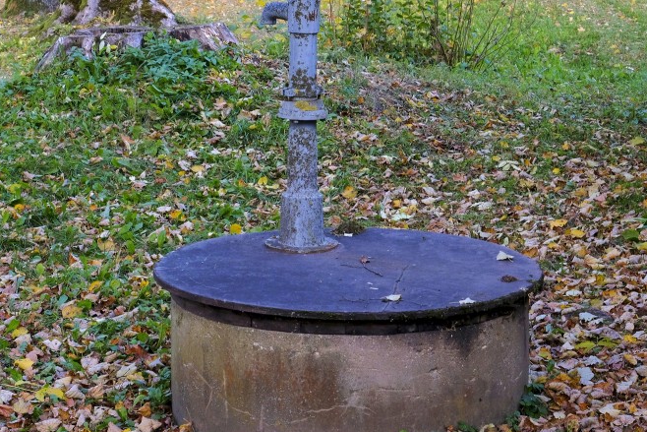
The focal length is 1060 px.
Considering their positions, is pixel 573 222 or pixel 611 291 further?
pixel 573 222

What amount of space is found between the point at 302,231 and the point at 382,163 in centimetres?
345

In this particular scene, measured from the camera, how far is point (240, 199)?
7763 millimetres

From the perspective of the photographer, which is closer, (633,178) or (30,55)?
(633,178)

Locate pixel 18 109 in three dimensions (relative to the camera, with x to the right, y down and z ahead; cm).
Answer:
(-264, -92, 918)

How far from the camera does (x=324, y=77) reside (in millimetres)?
10070

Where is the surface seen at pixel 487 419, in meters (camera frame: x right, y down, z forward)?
(0.70, 0.88, 4.58)

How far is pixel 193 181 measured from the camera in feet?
26.2

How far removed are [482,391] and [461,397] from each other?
0.36ft

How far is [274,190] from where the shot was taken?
795cm

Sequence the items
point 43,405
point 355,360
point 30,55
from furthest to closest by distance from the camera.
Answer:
point 30,55, point 43,405, point 355,360

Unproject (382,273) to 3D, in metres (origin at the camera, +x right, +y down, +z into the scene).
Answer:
(0.27, 0.26, 4.79)

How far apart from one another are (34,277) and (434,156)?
350 cm

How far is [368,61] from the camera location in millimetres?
11072

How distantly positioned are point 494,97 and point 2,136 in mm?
4596

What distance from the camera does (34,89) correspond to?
9441 millimetres

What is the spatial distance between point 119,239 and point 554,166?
135 inches

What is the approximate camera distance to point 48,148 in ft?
27.7

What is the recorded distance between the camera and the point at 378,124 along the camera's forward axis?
9184mm

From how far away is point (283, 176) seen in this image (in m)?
8.23

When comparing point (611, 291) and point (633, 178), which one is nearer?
point (611, 291)

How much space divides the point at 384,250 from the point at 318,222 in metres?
0.36

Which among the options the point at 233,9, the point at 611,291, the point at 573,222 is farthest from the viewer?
the point at 233,9
